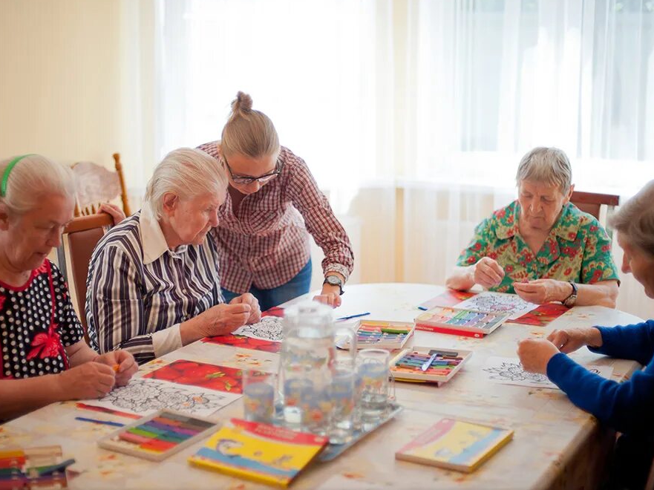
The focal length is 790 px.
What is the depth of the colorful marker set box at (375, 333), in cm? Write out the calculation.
Edges: (338, 334), (411, 336)
Actual size ≈ 19.4 cm
Size in the image = √((411 − 338)² + (336 − 334)²) = 73 px
Distance = focal length × actual size / size in the image = 790 × 19.4 / 73 = 209.9 cm
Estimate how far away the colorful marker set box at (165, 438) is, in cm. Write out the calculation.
Edges: (99, 444), (217, 423)
Actual size ≈ 22.6 cm
Size in the image = √((217 − 99)² + (444 − 423)²) = 120 px
Distance = focal length × actual size / size in the image = 790 × 22.6 / 120 = 148.8 cm
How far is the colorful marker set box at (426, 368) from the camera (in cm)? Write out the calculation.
Edges: (390, 362), (461, 367)
Actual size ≈ 16.9 cm
Size in the image = √((461 − 390)² + (367 − 362)²) = 71 px
Distance = focal length × actual size / size in the image = 790 × 16.9 / 71 = 188.0 cm
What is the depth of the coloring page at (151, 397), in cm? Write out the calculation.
Edges: (82, 403), (239, 395)
Actual size ≈ 33.8 cm
Size in the image = √((239 − 82)² + (403 − 395)²) = 157 px
Distance = focal length × actual size / size in the image = 790 × 33.8 / 157 = 170.1 cm
